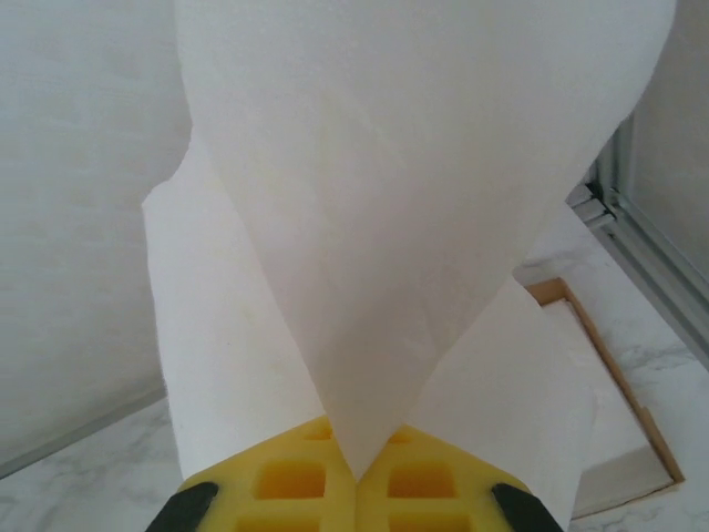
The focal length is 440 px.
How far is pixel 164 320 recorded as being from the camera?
5.63 inches

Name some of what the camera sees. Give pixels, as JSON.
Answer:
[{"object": "napkin", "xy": [421, 222]}]

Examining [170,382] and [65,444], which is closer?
[170,382]

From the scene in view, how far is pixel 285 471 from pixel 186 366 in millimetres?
77

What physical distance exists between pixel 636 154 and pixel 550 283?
0.193m

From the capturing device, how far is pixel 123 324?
576mm

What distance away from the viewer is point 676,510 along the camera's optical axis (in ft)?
1.223

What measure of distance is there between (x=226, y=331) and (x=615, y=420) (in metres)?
0.418

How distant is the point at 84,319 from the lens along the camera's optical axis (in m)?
0.551

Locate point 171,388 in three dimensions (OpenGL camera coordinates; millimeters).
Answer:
(-59, -38, -139)

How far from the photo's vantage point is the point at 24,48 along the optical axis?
311 millimetres

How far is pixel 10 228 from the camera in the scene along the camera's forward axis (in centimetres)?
42.0

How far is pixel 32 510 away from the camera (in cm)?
70.0

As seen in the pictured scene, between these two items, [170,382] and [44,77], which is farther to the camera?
[44,77]

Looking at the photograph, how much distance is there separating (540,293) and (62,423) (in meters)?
0.792

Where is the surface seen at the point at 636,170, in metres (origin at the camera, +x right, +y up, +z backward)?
(0.341, 0.120, -0.521)

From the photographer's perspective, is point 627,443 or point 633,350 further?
point 633,350

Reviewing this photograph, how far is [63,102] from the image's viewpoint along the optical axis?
0.344 meters
